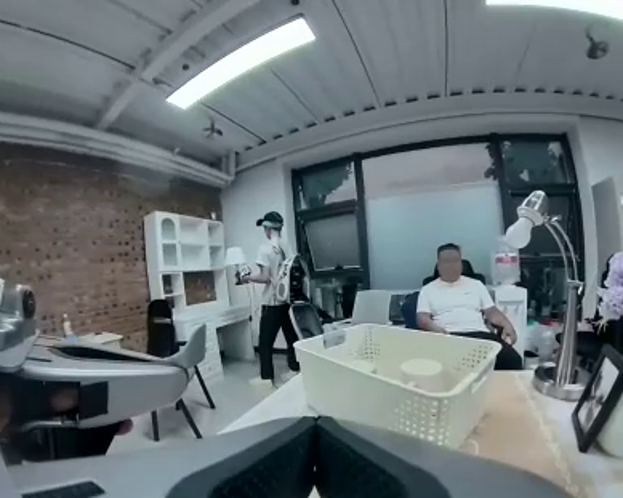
Range to point x=168, y=208?
about 2.87 m

What is the depth value of point x=466, y=436?
about 0.27 m

Quick one: depth of point x=410, y=157?
about 2.84 m

